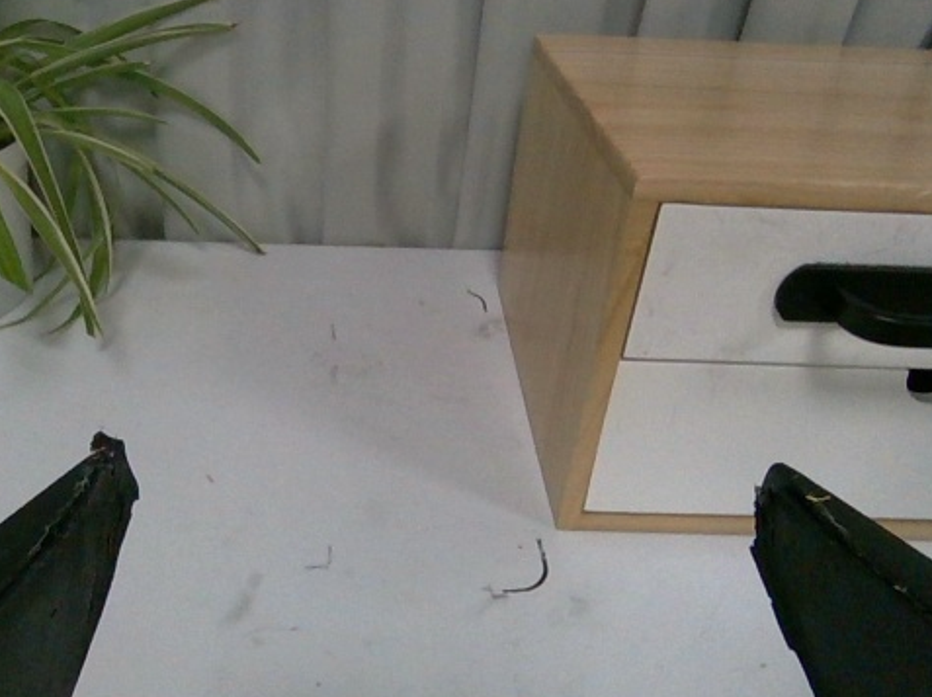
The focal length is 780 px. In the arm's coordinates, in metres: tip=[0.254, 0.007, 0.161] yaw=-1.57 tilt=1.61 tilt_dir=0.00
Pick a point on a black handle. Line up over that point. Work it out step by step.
Black handle: at (889, 305)
Going straight down, the gripper lands: below the image
Offset right in the image ≈ 0.222 m
Offset up in the image ≈ 0.209 m
Image right, in the arm's axes = (cos(yaw), sin(yaw)) = (cos(-1.57), sin(-1.57)) = (0.001, -1.000)
Image up, in the arm's axes = (-sin(yaw), cos(yaw)) = (1.000, 0.001)
Move = offset right × image right + offset up × image up = 0.222 × (0.001, -1.000) + 0.209 × (1.000, 0.001) = (0.209, -0.222) m
New position = tip + move = (0.254, 0.007) + (0.209, -0.222) = (0.463, -0.215) m
Length of the move = √(0.209² + (-0.222)²) = 0.305 m
Lined up to begin with (within 0.02 m)? 0.305 ≥ 0.02, so no
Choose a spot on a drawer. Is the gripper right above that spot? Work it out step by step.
Drawer: at (720, 260)
Going straight down, the gripper lands: below the image
Offset right in the image ≈ 0.150 m
Offset up in the image ≈ 0.223 m
Image right, in the arm's axes = (cos(yaw), sin(yaw)) = (cos(-1.57), sin(-1.57)) = (0.001, -1.000)
Image up, in the arm's axes = (-sin(yaw), cos(yaw)) = (1.000, 0.001)
Move = offset right × image right + offset up × image up = 0.150 × (0.001, -1.000) + 0.223 × (1.000, 0.001) = (0.223, -0.150) m
New position = tip + move = (0.254, 0.007) + (0.223, -0.150) = (0.477, -0.143) m
Length of the move = √(0.223² + (-0.150)²) = 0.269 m
Lined up (within 0.02 m)? 0.269 ≥ 0.02, so no
